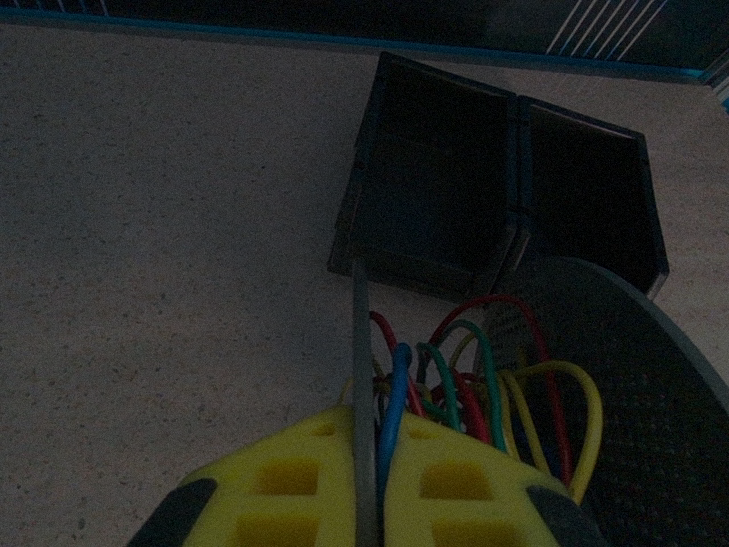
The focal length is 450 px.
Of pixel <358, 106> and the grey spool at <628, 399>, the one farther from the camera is pixel <358, 106>.
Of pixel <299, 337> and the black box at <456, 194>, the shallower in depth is pixel <299, 337>.
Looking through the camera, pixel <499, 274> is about 31.9 cm away.
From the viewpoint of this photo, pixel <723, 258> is 45.3 cm away.
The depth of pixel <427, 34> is 50.7 cm.
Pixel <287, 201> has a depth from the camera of 36.9 cm.
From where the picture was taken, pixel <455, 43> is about 52.4 cm away.
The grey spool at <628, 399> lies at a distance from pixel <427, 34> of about 50.2 cm.
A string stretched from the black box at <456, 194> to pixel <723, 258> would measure 29.7 cm.
